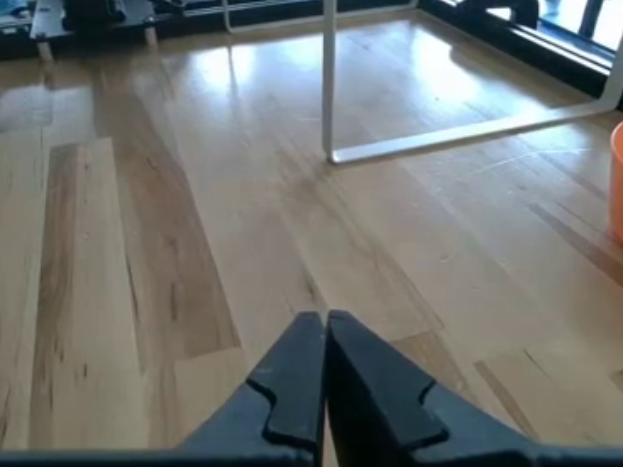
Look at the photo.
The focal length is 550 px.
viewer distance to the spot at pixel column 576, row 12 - 307.7 centimetres
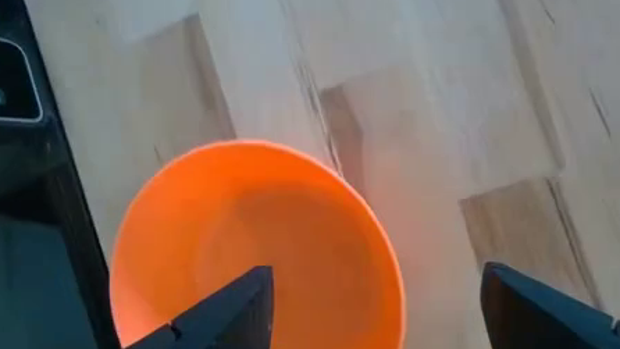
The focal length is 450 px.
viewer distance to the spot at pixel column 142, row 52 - 22.4 centimetres
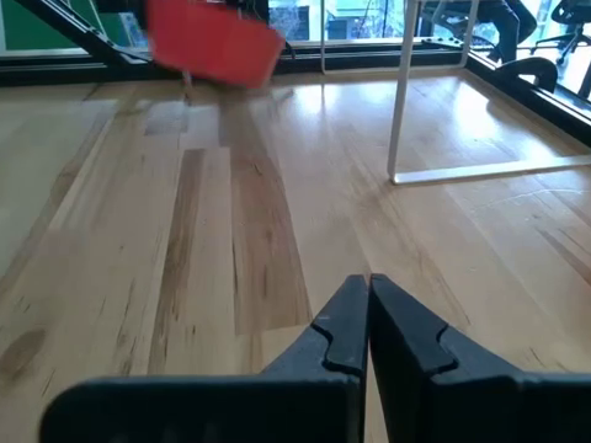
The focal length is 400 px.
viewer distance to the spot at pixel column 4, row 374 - 21.5 centimetres
